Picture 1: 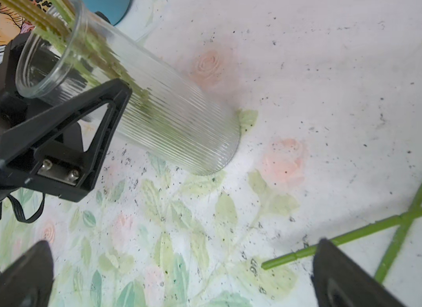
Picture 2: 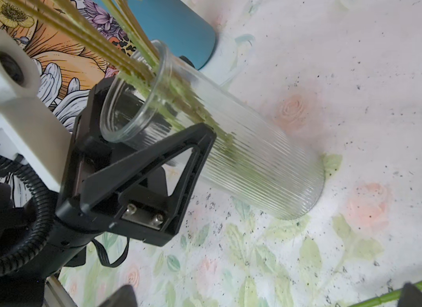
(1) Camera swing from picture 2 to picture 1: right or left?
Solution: right
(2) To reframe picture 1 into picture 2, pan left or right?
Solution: left
